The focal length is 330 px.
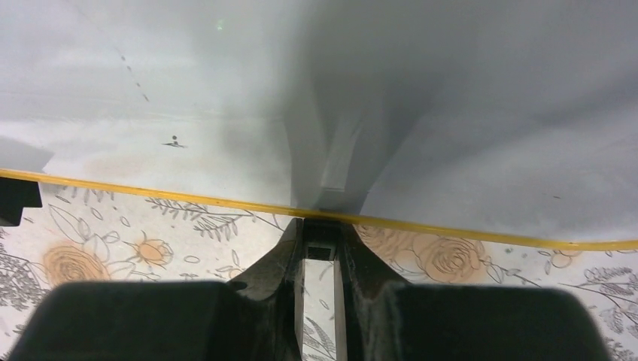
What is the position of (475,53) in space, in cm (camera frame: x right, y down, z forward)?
(6.0, -5.1, 12.7)

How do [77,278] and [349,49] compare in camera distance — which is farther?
[77,278]

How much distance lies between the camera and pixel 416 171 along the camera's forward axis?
0.480 ft

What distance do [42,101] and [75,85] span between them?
21mm

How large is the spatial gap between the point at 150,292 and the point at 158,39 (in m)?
0.14

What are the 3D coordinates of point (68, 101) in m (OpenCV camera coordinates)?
(-0.121, -0.040, 0.153)

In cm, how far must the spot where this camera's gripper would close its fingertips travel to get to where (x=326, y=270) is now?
3.0

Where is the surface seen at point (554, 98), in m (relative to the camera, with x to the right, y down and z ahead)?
(0.093, -0.034, 0.128)

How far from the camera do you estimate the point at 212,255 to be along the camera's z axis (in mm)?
170

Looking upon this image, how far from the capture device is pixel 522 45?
0.12 metres

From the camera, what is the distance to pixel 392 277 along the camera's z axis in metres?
0.08

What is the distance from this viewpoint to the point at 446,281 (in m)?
0.16

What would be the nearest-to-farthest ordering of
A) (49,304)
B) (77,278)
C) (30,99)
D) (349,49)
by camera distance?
1. (49,304)
2. (349,49)
3. (30,99)
4. (77,278)

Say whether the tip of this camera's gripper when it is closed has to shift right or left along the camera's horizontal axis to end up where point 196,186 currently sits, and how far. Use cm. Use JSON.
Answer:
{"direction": "left", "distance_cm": 6.1}

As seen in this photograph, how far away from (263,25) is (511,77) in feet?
0.33

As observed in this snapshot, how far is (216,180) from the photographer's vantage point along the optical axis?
159mm

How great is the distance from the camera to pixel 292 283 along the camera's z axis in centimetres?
7.9

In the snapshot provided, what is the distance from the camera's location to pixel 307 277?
0.552 ft

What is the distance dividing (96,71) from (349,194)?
12.8 cm

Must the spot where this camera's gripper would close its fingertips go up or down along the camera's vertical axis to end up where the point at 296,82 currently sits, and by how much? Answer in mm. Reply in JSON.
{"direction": "up", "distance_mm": 62}

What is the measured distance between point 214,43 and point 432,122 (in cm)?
9.8

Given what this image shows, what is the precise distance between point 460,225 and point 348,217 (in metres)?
0.05

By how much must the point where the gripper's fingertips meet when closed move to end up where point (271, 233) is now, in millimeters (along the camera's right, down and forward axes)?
(-24, 6, 12)

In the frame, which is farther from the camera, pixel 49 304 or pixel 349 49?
pixel 349 49

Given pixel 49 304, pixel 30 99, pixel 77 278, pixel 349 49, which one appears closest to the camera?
pixel 49 304

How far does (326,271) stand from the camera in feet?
0.54
